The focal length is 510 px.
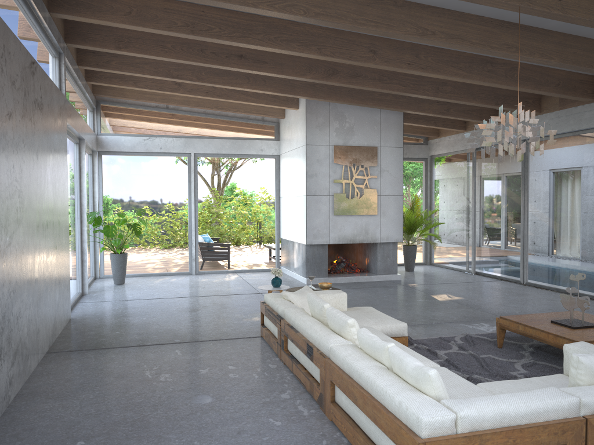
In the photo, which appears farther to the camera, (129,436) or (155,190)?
(155,190)

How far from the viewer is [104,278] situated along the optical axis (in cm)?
1085

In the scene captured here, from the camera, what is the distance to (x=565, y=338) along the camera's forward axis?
4599 millimetres

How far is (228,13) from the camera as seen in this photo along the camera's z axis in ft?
21.0

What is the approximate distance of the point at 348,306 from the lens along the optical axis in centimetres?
779

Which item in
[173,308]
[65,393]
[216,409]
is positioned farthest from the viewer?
[173,308]

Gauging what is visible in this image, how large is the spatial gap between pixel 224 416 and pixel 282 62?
558 cm

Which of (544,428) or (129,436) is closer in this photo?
(544,428)

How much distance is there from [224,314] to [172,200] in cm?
473

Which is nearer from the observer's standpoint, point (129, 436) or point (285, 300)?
point (129, 436)

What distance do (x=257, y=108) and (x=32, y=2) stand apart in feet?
20.7

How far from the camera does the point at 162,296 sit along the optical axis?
28.5ft

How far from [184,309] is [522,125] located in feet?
17.1

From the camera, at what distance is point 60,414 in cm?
382

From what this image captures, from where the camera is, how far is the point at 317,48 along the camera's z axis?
6722 millimetres

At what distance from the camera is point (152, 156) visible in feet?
36.4

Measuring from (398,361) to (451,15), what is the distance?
14.6 ft

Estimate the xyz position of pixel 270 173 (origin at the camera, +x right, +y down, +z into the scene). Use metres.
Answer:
(-0.61, -1.13, 11.83)

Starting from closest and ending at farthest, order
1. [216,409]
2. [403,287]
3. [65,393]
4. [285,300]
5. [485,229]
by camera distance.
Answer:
[216,409] → [65,393] → [285,300] → [403,287] → [485,229]

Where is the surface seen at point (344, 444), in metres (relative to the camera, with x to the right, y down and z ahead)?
(0.31, 1.44, 3.33)

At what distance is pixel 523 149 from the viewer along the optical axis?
15.0 feet

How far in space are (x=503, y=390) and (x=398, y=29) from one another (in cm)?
402

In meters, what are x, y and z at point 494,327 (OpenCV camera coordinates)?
(2.47, 1.31, 6.44)
